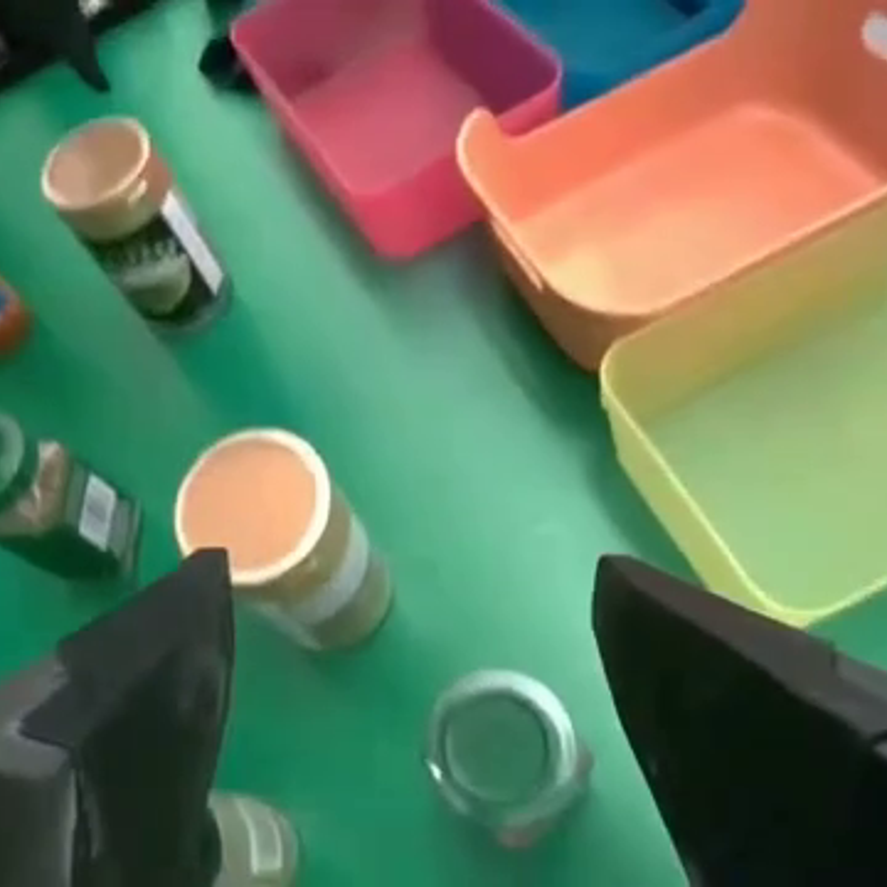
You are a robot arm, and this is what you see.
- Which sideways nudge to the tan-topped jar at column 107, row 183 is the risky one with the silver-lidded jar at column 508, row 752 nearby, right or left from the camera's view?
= right
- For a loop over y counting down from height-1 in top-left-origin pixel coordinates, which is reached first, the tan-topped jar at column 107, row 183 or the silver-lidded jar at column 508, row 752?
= the silver-lidded jar
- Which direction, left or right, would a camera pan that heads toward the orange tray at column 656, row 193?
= right
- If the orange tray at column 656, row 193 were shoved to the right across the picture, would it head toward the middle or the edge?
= the edge
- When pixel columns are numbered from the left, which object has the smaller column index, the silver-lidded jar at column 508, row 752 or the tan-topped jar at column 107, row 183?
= the tan-topped jar
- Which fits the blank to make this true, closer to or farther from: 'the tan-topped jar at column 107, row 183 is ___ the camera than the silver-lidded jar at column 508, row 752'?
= farther from
